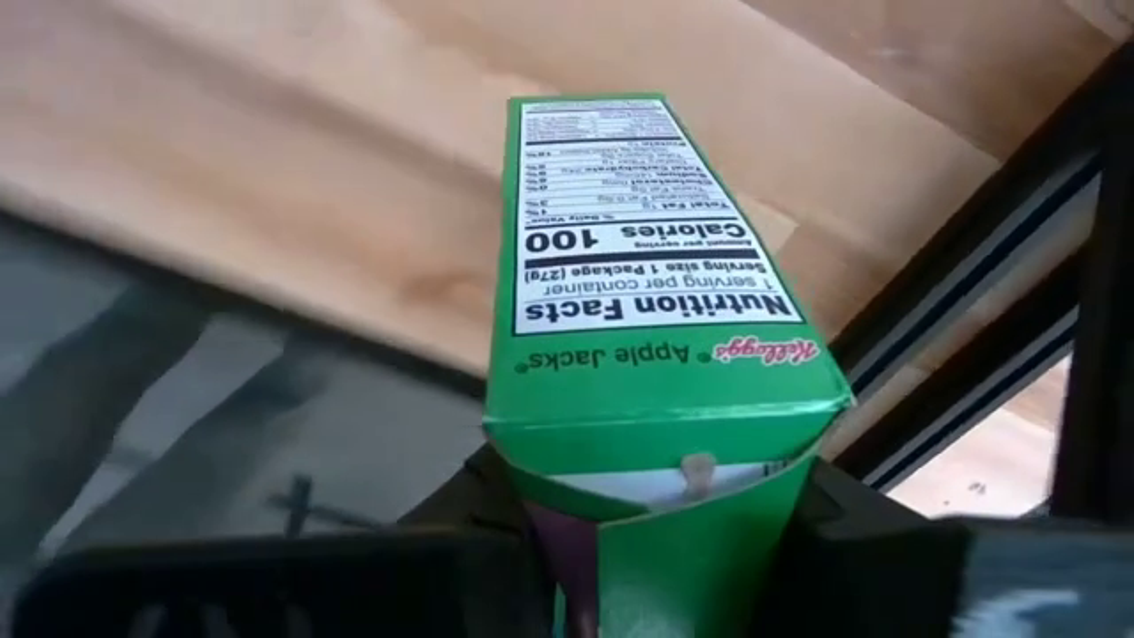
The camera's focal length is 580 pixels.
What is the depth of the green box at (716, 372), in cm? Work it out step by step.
Real span ≈ 3.8 cm
Edges: (493, 355), (846, 382)
Span in the image = √((846 − 493)² + (382 − 355)²) = 354 px
Distance from the camera = focal length × real span / span in the image = 580 × 3.8 / 354 = 6.2 cm
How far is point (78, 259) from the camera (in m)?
0.238
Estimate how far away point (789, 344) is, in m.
0.065
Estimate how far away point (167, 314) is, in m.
0.254
